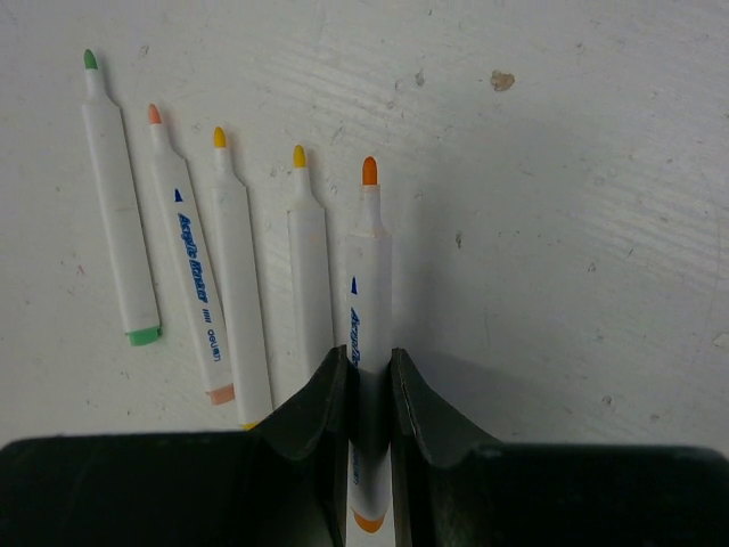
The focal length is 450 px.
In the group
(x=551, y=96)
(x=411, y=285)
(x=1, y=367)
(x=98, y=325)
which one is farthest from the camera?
(x=1, y=367)

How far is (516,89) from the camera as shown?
12.5cm

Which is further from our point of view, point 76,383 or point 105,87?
point 76,383

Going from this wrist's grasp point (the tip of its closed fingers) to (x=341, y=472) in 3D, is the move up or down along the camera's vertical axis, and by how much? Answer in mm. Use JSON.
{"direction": "down", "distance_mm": 20}

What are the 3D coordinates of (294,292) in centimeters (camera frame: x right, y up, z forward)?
(-2.7, -0.4, 15.4)

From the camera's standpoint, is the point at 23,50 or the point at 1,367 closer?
the point at 23,50

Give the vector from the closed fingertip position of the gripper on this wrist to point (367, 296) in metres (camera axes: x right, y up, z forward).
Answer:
(0.000, 0.014, -0.031)

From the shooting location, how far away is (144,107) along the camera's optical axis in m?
0.164

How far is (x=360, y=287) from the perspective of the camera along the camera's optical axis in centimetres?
11.9

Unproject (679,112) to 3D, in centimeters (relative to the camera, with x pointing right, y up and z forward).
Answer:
(7.9, 4.4, 11.5)

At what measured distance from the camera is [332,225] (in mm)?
149

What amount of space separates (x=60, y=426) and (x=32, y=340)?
0.044 metres

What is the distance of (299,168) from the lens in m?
0.144

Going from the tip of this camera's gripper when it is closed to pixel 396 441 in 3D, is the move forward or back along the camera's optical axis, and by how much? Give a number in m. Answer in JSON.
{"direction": "back", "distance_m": 0.059}

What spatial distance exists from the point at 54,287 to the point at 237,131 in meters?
0.118

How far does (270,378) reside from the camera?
169 mm

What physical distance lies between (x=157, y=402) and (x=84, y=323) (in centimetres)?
4.9

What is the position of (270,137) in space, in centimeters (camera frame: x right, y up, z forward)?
(-3.5, 4.8, 15.1)

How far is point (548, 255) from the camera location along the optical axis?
13.1 centimetres

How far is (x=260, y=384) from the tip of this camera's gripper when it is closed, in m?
0.048

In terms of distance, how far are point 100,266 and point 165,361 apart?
0.049m

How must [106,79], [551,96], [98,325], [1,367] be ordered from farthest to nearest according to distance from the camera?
[1,367], [98,325], [106,79], [551,96]

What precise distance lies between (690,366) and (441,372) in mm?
71

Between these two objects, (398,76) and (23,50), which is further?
(23,50)

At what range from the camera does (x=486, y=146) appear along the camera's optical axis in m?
0.131

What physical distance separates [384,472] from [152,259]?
121 mm

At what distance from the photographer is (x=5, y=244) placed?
20.2 centimetres
